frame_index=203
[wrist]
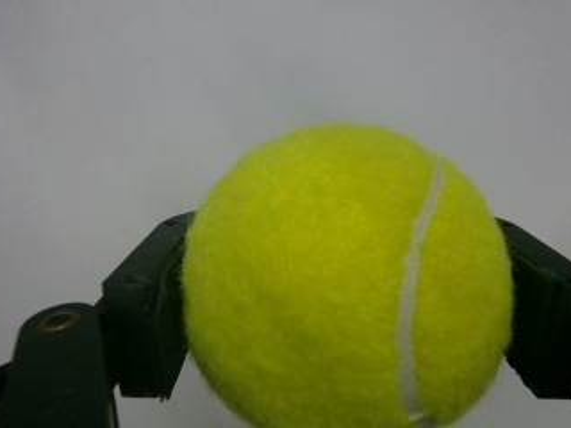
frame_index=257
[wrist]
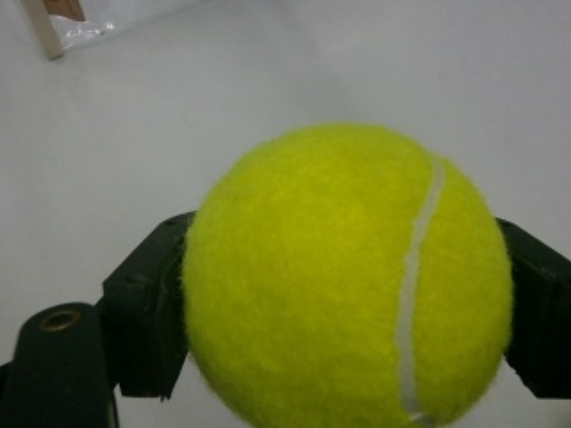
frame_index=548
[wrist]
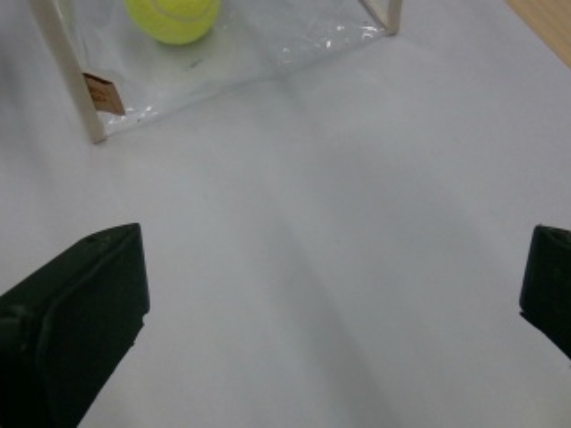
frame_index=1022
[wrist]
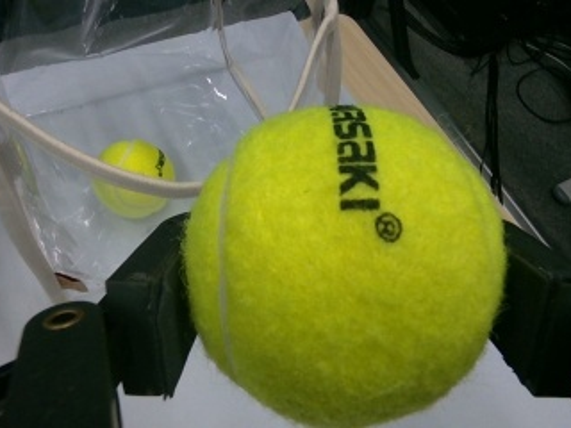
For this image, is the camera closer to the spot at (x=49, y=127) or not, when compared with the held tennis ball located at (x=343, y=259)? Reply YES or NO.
NO
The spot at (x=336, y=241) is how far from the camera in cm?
6.1 centimetres
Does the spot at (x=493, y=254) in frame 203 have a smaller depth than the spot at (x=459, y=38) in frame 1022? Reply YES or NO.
YES
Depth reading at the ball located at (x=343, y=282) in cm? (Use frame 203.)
5.4 centimetres
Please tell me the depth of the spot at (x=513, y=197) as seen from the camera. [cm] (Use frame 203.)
17.6 centimetres
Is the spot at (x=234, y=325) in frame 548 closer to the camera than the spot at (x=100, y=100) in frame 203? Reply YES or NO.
NO
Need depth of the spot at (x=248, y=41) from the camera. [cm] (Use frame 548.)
30.9 centimetres
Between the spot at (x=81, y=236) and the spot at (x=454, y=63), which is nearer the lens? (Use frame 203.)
the spot at (x=81, y=236)
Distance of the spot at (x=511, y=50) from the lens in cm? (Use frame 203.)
20.4 centimetres
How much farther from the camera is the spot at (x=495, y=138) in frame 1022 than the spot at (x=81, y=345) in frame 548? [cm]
124.4 centimetres
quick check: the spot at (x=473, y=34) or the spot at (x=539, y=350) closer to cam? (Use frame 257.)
the spot at (x=539, y=350)
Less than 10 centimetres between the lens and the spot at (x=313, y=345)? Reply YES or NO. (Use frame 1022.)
YES
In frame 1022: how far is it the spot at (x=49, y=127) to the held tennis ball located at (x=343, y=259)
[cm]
42.9 centimetres
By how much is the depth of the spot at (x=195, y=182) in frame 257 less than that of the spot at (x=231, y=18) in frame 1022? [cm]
27.0 centimetres
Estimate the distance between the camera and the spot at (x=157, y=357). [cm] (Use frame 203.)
6.9 centimetres
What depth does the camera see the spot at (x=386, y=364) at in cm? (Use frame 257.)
5.4 centimetres
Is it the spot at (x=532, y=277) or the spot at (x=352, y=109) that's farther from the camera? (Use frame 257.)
the spot at (x=352, y=109)
